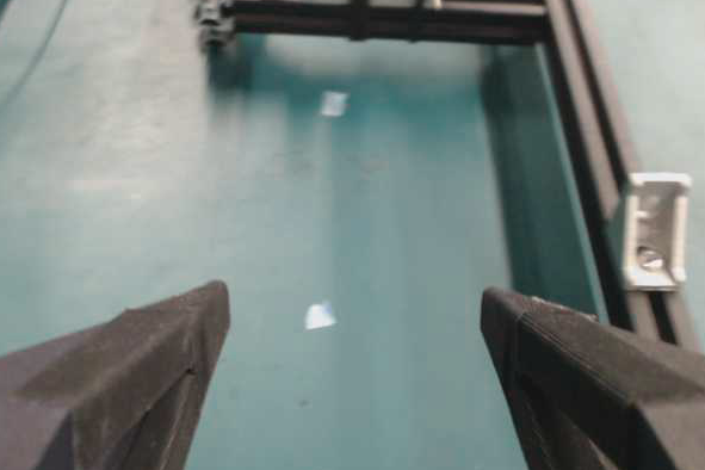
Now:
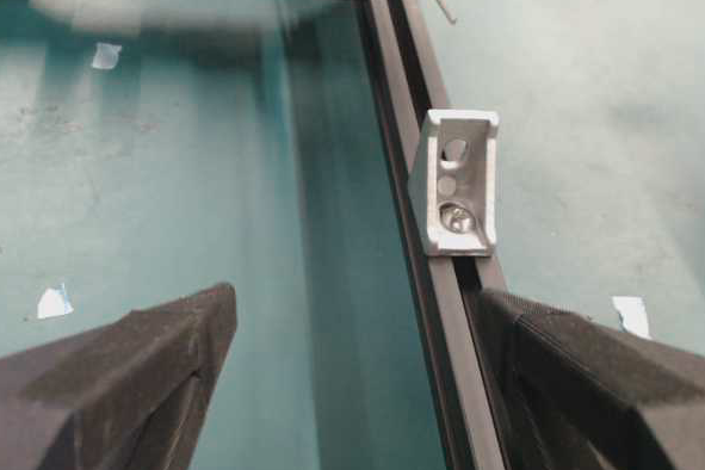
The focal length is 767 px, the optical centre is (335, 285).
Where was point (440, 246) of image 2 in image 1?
[636, 282]
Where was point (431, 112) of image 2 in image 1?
[633, 176]
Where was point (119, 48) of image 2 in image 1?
[345, 96]
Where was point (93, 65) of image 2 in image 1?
[325, 112]
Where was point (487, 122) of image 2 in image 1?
[678, 183]
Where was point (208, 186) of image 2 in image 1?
[426, 219]
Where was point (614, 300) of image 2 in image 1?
out of view
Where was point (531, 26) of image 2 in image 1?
[704, 63]
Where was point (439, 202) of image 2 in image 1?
[636, 246]
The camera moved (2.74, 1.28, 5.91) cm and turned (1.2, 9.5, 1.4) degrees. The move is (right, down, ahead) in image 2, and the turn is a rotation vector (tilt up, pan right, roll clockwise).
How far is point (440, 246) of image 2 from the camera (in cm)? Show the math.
Same point in image 1: (636, 282)
Lens distortion: small
Corrected for the turn = (636, 282) rotated by (-1.2, -9.5, -1.4) degrees = (497, 292)
Parallax in x = 497 - 440 = 57 px
Pixels from centre = 497 - 335 = 162 px
Depth = (focal length * move right - pixels from centre * move ahead) / parallax = (767 * 2.74 - 162 * 5.91) / 57 = (2101.58 - 957.42) / 57 = 1144.16 / 57 = 20.1 cm
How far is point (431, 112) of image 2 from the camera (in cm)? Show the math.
Same point in image 1: (633, 176)
Lens distortion: small
Corrected for the turn = (633, 176) rotated by (-1.2, -9.5, -1.4) degrees = (491, 192)
Parallax in y = 192 - 112 = 80 px
Pixels from centre = 192 - 285 = -93 px
Depth = (focal length * move down - pixels from centre * move ahead) / parallax = (767 * 1.28 - (-93) * 5.91) / 80 = (981.76 - (-549.63)) / 80 = 1531.39 / 80 = 19.1 cm
